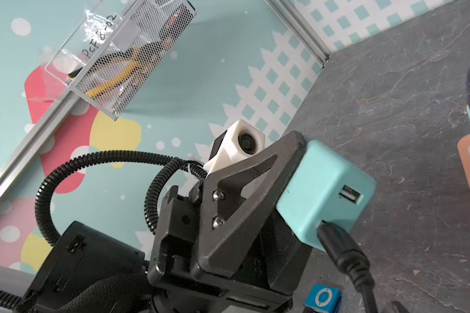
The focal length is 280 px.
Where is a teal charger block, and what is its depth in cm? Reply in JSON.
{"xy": [330, 189], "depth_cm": 12.2}
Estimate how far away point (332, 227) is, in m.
0.123
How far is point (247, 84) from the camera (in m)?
0.750
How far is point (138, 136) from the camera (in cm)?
64.7
